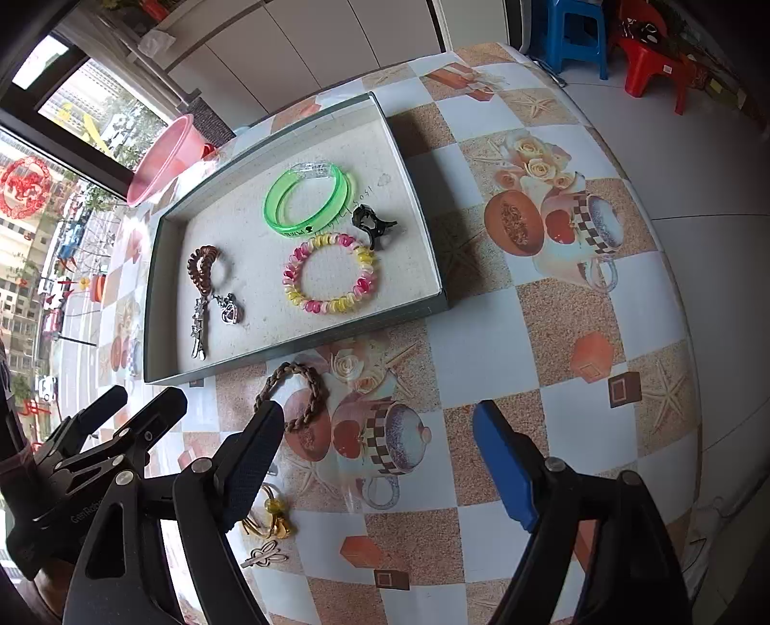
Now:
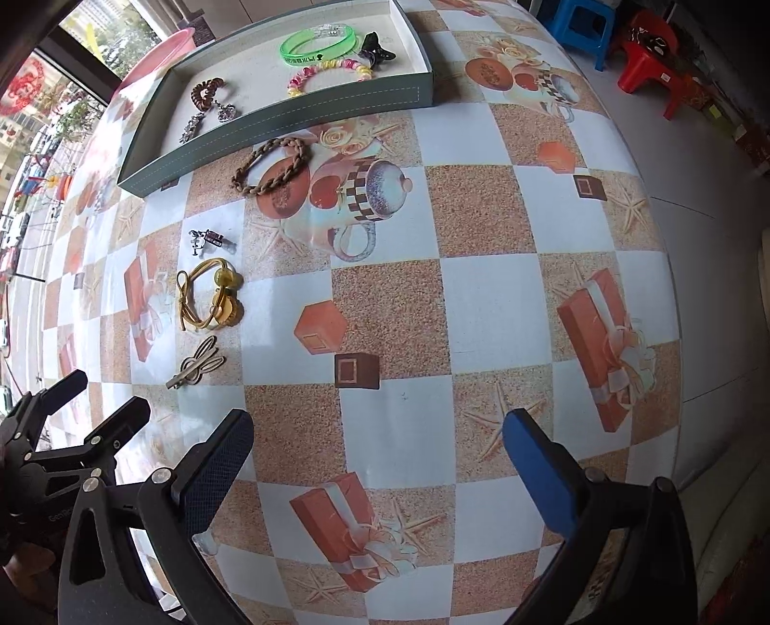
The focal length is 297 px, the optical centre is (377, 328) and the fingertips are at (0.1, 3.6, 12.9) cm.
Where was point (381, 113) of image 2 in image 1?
[392, 327]
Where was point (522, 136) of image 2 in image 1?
[554, 336]
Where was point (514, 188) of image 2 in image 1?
[538, 420]
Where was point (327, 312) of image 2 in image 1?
[365, 543]
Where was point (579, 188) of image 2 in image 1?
[612, 395]
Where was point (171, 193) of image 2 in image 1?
[200, 393]
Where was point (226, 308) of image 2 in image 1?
[281, 528]
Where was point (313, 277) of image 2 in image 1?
[349, 517]
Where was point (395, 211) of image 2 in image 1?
[416, 465]
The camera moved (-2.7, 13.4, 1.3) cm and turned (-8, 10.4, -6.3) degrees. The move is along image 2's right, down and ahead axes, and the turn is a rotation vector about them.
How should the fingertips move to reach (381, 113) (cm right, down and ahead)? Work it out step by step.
Match in image 1: (392, 327)
Lens distortion: too large to triangulate
Depth ≈ 18.1 cm
Right of the camera ≈ 0.3 cm
Down from the camera ≈ -16.3 cm
Offset = (right, down, depth) − fingertips = (0.3, -16.3, 18.1) − (0.1, 3.6, 12.9) = (0.2, -19.9, 5.2) cm
Between the fingers? no
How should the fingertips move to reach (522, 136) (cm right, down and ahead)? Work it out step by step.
Match in image 1: (554, 336)
Lens distortion: too large to triangulate
Depth ≈ 16.5 cm
Right of the camera ≈ 10.7 cm
Down from the camera ≈ -14.1 cm
Offset = (right, down, depth) − fingertips = (10.7, -14.1, 16.5) − (0.1, 3.6, 12.9) = (10.6, -17.7, 3.6) cm
Between the fingers? no
